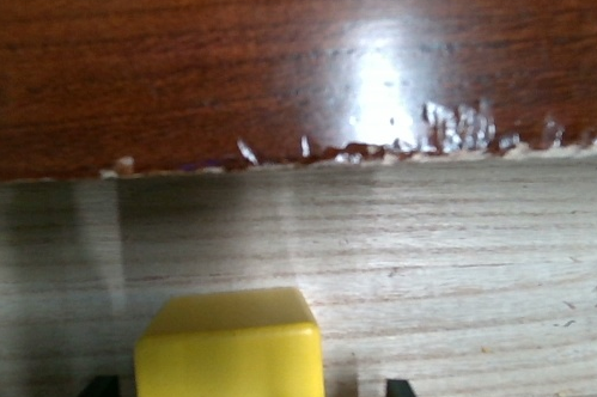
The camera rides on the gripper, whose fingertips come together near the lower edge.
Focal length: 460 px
how do i move the hand so it points straight at the block located at x=230, y=385, left/right and up/down
Answer in cm. A rough figure will do. Answer: Translate 0 cm left and 2 cm up.
How far is the block located at x=230, y=385 from me, looking through this camera? Answer in cm. A rough figure will do. Answer: Somewhere near 12 cm.
